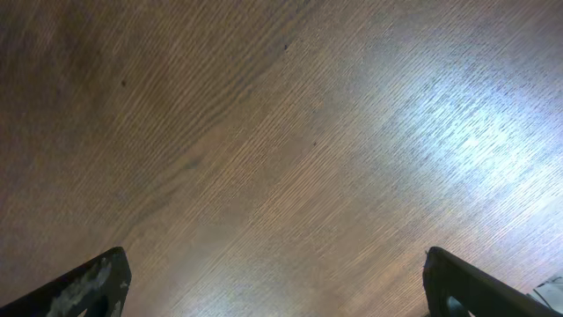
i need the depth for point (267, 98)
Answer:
22.4 centimeters.
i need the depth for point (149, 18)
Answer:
19.9 centimeters.
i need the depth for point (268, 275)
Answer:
29.3 centimeters.
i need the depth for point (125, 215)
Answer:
25.8 centimeters.
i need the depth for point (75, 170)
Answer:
24.0 centimeters.
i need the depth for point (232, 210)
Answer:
26.2 centimeters.
